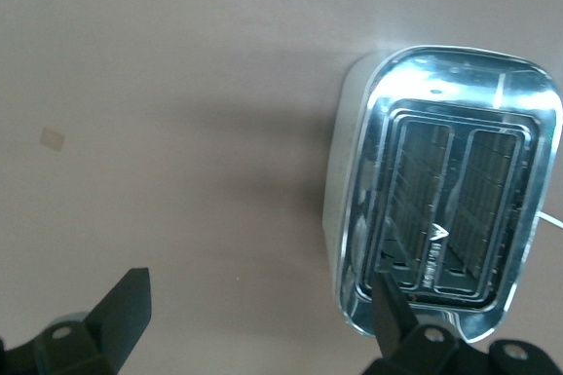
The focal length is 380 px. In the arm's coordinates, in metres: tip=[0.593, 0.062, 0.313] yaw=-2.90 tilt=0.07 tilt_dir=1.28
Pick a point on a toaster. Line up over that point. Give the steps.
Toaster: pixel (453, 200)
Where the gripper would land: (287, 147)
Offset right in the picture ≈ 0.137 m
Offset up in the picture ≈ -0.010 m
Picture right, in the arm's axes = (cos(yaw), sin(yaw)) = (cos(-2.90), sin(-2.90)) = (-0.971, -0.239)
Picture up, in the arm's axes = (-sin(yaw), cos(yaw)) = (0.239, -0.971)
Move = offset right · picture right + offset up · picture up = 0.137 · (-0.971, -0.239) + (-0.010) · (0.239, -0.971) = (-0.135, -0.023) m
Goal = tip + move = (0.593, 0.062) + (-0.135, -0.023) = (0.458, 0.039) m
Length of the move = √((-0.135)² + (-0.023)²) = 0.137 m
Lined up before the move (within 0.02 m)? 0.137 ≥ 0.02, so no
